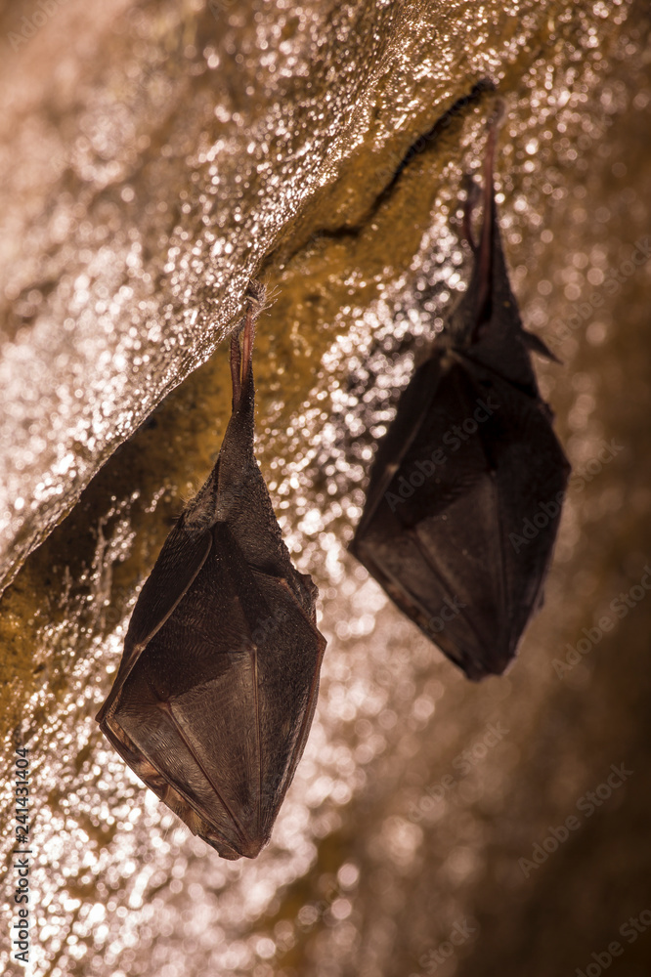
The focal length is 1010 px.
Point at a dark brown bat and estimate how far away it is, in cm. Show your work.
Location: (467, 475)
Edge pixels: (455, 662), (495, 123)
Size in the image = √((495 − 455)² + (662 − 123)²) = 540 px
Physical size ≈ 7.3 cm
Depth = focal length × physical size ÷ size in the image = 1010 × 7.3 ÷ 540 = 13.7 cm
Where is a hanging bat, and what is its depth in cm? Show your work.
Location: (222, 650)
Edge pixels: (222, 857), (253, 282)
Size in the image = √((253 − 222)² + (857 − 282)²) = 576 px
Physical size ≈ 6.6 cm
Depth = focal length × physical size ÷ size in the image = 1010 × 6.6 ÷ 576 = 11.6 cm
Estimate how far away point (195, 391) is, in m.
0.128
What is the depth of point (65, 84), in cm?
8.3
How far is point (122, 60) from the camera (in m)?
0.085
